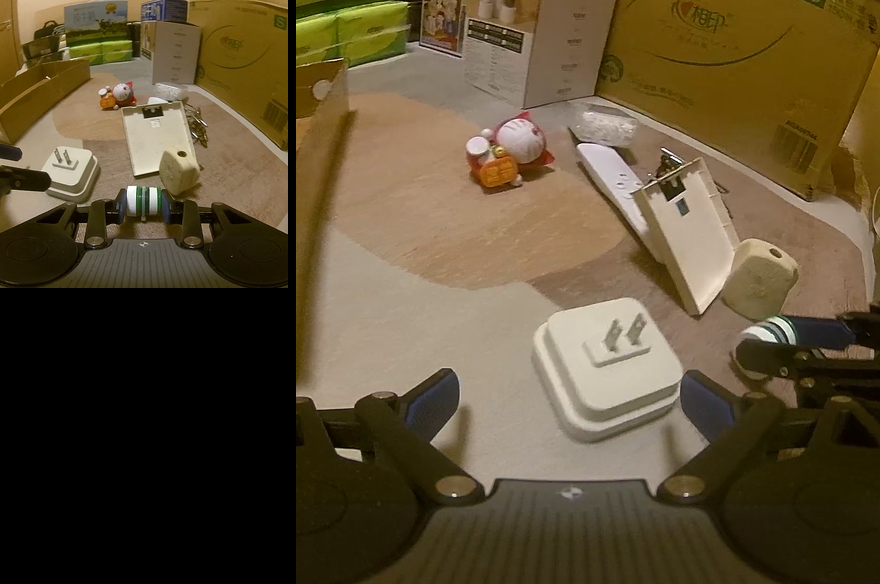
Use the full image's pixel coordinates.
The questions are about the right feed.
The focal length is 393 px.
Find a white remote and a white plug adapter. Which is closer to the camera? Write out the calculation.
White remote: at (613, 183), depth ~ 30.3 cm
White plug adapter: at (607, 367), depth ~ 17.1 cm
Comparison: 17.1 < 30.3
Closer to the camera: white plug adapter
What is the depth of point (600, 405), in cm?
15.8
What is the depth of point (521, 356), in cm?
19.9
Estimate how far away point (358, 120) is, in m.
0.347
